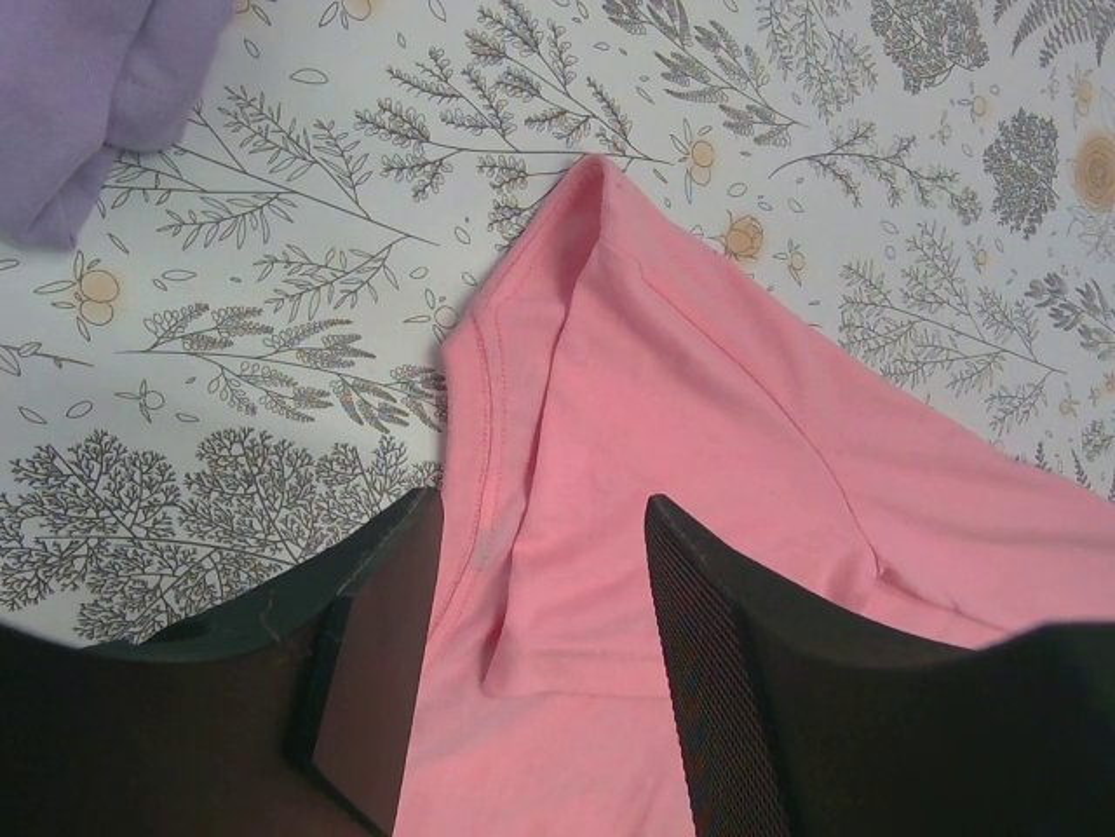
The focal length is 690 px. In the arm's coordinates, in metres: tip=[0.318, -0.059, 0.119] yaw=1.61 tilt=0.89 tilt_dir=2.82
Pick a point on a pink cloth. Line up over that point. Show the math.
Pink cloth: at (624, 370)
Going straight down, the gripper lands at: (426, 459)
Offset right in the image: about 0.075 m
Offset up in the image: about 0.032 m
Image right, in the arm's axes = (cos(yaw), sin(yaw)) = (cos(1.61), sin(1.61)) = (-0.039, 0.999)
Image up, in the arm's axes = (-sin(yaw), cos(yaw)) = (-0.999, -0.039)
Move = offset right * image right + offset up * image up = 0.075 * (-0.039, 0.999) + 0.032 * (-0.999, -0.039) = (-0.035, 0.074) m
New position = tip + move = (0.318, -0.059) + (-0.035, 0.074) = (0.283, 0.015) m
Distance to move = sqrt((-0.035)^2 + 0.074^2) = 0.082 m
Lined up already (within 0.02 m)? 0.082 >= 0.02, so no
